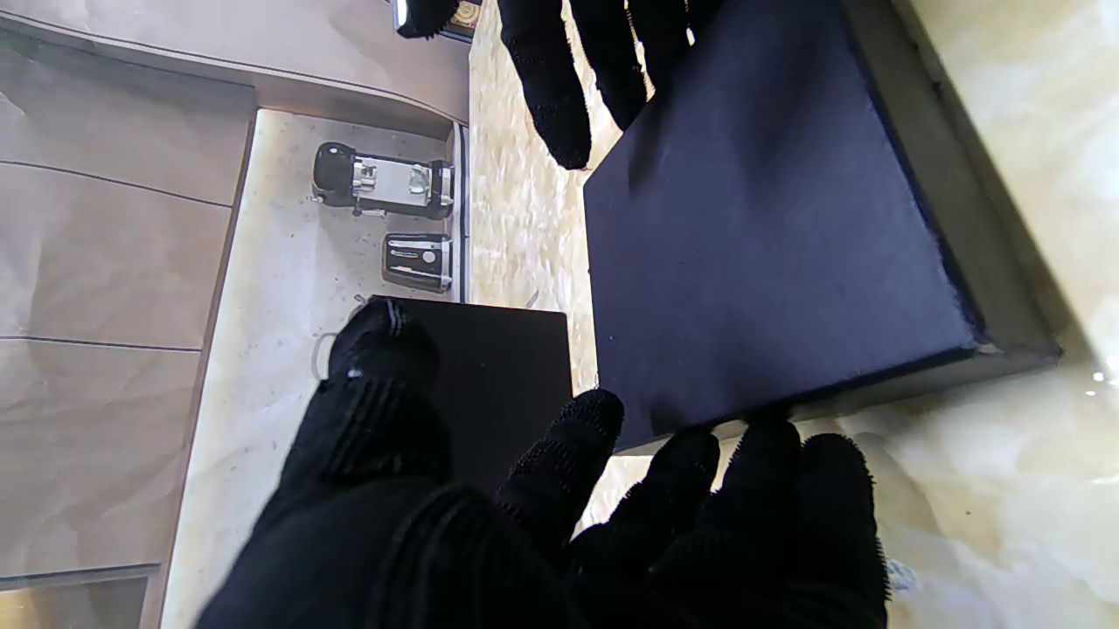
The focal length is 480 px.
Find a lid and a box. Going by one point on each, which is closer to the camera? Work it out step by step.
Lid: at (769, 228), depth ≈ 13.6 cm
Box: at (507, 385), depth ≈ 34.0 cm
Compare the depths: 13.6 < 34.0
Answer: lid
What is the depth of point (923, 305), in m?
0.10
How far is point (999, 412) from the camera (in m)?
0.12
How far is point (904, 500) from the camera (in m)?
0.14
